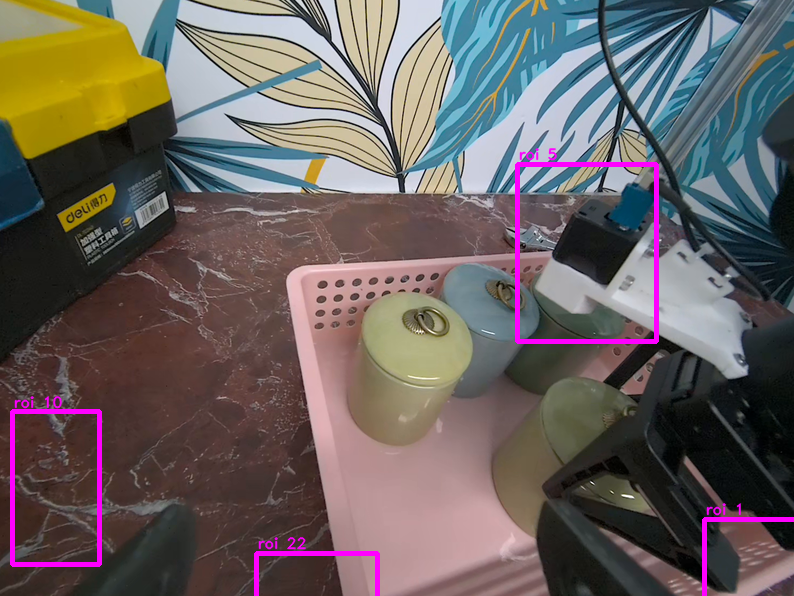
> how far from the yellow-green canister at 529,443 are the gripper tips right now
7.1 in.
